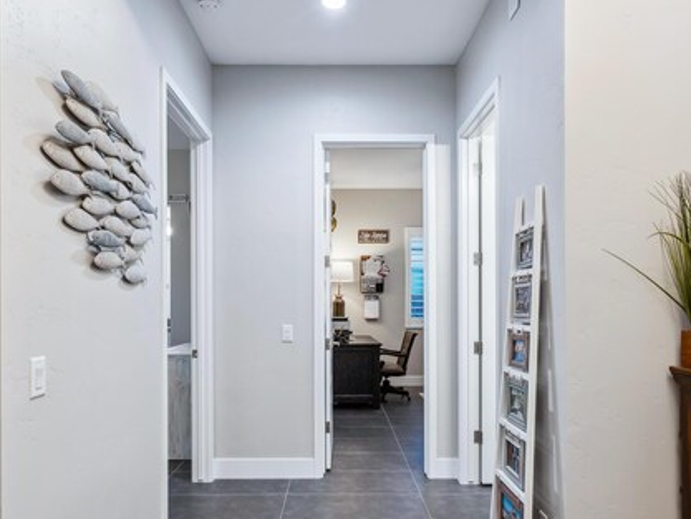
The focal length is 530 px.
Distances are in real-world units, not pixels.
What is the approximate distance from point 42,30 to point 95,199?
0.52 metres

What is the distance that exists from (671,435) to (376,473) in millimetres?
2214

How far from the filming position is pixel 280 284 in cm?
372

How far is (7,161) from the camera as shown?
4.63ft

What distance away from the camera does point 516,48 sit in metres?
2.58

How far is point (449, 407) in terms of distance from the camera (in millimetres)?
3670

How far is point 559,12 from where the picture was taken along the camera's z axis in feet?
6.85

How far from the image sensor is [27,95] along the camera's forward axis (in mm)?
1514

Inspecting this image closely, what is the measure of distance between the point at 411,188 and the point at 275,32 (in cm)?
461

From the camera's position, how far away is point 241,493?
3.33 metres

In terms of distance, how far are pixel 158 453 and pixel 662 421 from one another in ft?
7.11

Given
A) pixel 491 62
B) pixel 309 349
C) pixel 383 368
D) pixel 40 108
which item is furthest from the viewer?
pixel 383 368

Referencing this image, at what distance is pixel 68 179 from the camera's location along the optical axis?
5.39 feet

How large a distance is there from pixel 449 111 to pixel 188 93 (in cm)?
178

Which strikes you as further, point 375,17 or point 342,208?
point 342,208

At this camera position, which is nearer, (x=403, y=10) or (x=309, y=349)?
(x=403, y=10)

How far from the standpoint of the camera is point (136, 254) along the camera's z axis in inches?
88.1

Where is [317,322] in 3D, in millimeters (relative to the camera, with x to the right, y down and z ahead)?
(-197, 443, 3674)

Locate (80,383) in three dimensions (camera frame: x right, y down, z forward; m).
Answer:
(-0.89, 0.42, 1.75)

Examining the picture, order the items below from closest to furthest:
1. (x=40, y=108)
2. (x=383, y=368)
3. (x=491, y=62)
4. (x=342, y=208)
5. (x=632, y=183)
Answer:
1. (x=40, y=108)
2. (x=632, y=183)
3. (x=491, y=62)
4. (x=383, y=368)
5. (x=342, y=208)

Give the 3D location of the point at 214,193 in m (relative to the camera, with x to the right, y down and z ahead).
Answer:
(-0.91, -0.45, 3.73)

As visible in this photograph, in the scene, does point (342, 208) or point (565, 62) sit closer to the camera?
point (565, 62)

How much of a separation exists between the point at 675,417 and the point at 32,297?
220 centimetres
